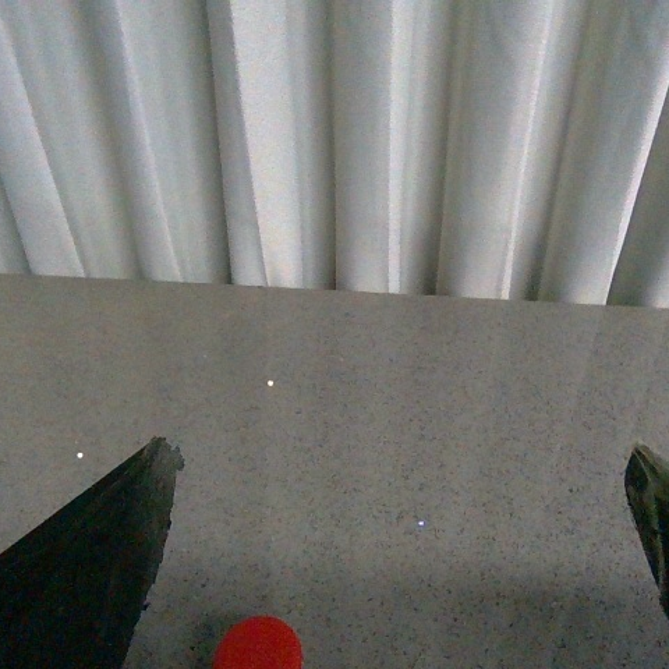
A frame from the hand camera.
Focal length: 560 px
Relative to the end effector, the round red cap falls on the left.
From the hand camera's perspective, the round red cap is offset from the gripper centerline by 16.0 cm down.
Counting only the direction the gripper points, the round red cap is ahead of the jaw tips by 6.3 cm.
